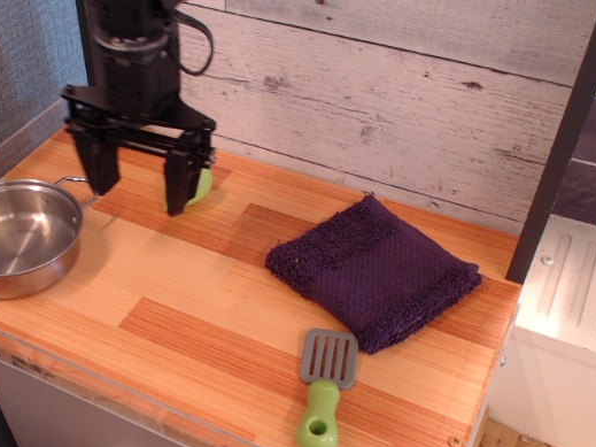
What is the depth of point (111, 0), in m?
0.369
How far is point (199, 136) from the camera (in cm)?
42.0
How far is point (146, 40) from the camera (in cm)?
37.9
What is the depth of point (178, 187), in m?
0.428
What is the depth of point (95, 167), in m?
0.447
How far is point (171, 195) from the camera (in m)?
0.434
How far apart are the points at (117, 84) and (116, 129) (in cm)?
3.9
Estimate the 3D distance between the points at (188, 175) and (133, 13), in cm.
9.7
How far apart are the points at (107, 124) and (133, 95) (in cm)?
4.3
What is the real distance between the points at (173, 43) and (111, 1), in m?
0.052
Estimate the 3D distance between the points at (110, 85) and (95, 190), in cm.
7.8
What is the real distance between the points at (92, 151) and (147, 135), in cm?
3.7
